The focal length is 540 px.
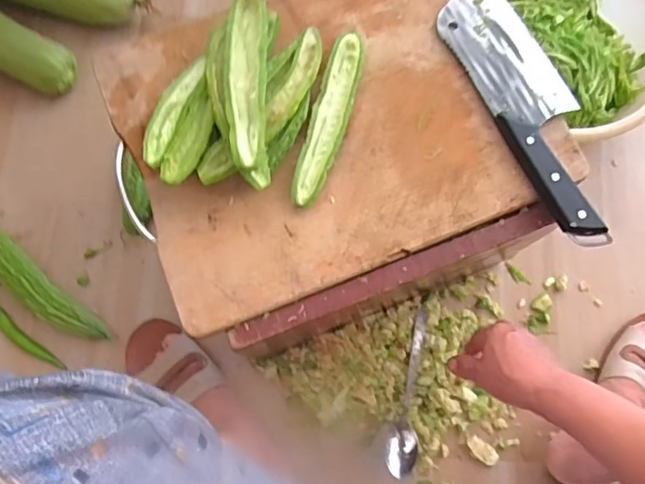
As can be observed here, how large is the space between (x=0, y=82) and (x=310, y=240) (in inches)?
22.57

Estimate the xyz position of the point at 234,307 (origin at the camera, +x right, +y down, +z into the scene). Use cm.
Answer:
(-7.5, 5.6, 47.1)

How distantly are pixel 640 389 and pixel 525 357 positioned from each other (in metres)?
0.243

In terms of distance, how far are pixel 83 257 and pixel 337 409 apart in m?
0.385

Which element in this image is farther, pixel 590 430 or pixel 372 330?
pixel 372 330

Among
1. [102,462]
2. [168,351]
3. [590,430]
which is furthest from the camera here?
[168,351]

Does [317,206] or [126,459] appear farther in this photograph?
[317,206]

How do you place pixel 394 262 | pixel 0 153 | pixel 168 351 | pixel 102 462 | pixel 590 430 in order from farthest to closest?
pixel 0 153 > pixel 168 351 > pixel 394 262 > pixel 590 430 > pixel 102 462

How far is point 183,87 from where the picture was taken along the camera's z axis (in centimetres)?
48.9

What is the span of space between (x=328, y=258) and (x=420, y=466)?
12.93 inches

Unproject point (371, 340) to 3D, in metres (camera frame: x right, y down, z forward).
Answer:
(0.060, 0.122, 0.677)

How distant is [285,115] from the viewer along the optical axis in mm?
483

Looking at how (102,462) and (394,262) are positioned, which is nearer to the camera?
(102,462)

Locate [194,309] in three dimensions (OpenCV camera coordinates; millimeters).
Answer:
(-109, 58, 470)

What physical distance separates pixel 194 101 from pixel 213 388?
1.094 feet

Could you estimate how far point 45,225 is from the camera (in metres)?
0.734

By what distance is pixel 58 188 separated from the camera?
74.3 cm

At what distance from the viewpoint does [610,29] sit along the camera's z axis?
75.5 cm

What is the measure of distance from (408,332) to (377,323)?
0.040m

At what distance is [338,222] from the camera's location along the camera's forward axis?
19.23 inches

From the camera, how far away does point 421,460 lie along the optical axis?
25.90 inches

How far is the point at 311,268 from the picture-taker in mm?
480

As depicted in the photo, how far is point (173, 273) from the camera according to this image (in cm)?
47.6
